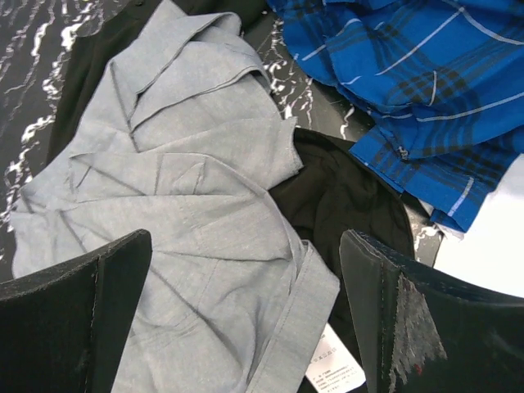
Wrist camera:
Out of the blue plaid shirt located at [434, 67] and the black cloth located at [336, 196], the one positioned closer to the gripper's fingertips is the black cloth.
Direction to move the gripper sideways, toward the white label located at [333, 372]: right.
Toward the white label located at [333, 372], the blue plaid shirt located at [434, 67] must move in the image in this vertical direction: down.
